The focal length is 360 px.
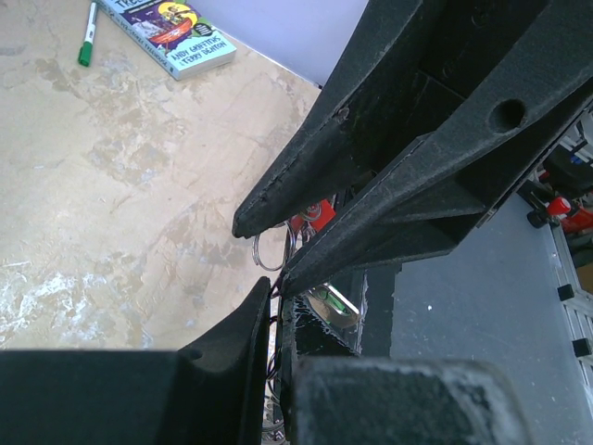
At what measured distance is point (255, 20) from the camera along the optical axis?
0.693m

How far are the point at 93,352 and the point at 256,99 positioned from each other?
0.621 m

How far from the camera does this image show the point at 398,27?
11.0 centimetres

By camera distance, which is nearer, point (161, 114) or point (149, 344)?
point (149, 344)

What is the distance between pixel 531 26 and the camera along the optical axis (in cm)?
9.1

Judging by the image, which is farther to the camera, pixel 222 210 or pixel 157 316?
pixel 222 210

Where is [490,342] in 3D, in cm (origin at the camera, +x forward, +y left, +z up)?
(55.7, -29.5, -18.2)

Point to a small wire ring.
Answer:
[270, 251]

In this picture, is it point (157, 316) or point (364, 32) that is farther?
point (157, 316)

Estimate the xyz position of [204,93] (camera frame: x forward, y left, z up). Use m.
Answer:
(0.562, 0.152, 0.207)

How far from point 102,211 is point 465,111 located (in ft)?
1.311

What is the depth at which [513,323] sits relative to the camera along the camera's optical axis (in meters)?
0.606

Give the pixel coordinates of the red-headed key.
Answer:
(321, 219)

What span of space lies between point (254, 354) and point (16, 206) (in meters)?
0.400

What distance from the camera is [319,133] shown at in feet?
0.380

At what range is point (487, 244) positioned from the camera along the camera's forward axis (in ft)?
2.253

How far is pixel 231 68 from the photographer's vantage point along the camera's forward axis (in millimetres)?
622

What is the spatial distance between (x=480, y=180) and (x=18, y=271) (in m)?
0.392

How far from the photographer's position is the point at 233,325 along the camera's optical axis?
9.1 centimetres
